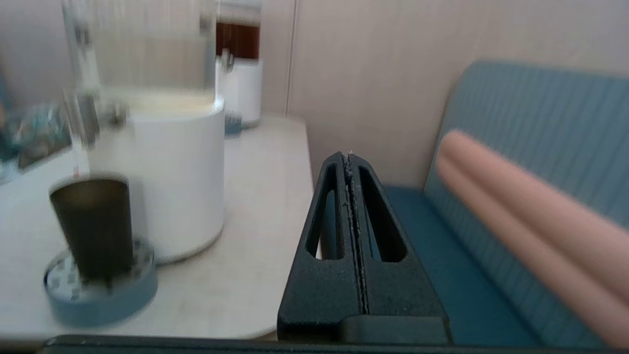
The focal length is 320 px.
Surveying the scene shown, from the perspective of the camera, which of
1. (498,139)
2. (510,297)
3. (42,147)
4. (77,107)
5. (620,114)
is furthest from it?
(42,147)

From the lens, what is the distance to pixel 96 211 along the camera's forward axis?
33.7cm

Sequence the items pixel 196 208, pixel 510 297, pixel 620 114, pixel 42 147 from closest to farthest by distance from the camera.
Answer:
pixel 196 208
pixel 620 114
pixel 510 297
pixel 42 147

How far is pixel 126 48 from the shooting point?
0.363m

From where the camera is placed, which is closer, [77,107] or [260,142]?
[77,107]

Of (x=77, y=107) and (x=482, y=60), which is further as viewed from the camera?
(x=482, y=60)

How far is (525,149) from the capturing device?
3.180ft

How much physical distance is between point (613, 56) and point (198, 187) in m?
1.551

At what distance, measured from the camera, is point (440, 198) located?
53.20 inches

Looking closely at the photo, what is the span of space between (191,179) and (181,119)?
0.087 m

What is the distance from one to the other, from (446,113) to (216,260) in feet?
4.196

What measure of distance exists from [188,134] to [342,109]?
1.086 m

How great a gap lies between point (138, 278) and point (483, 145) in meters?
1.174

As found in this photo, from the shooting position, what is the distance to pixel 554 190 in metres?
0.844

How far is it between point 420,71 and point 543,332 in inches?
41.60

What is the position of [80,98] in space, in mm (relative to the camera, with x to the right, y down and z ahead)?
(-251, -86, 333)

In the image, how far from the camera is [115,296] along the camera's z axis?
36.5 centimetres

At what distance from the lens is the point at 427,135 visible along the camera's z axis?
1517mm

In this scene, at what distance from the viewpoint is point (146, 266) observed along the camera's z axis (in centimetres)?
41.0

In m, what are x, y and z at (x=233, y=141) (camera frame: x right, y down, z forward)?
(-0.269, -0.123, 1.044)

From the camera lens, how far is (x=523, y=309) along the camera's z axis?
0.857 metres

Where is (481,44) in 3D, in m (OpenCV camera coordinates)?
(0.724, -0.584, 1.350)

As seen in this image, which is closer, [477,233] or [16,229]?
[16,229]
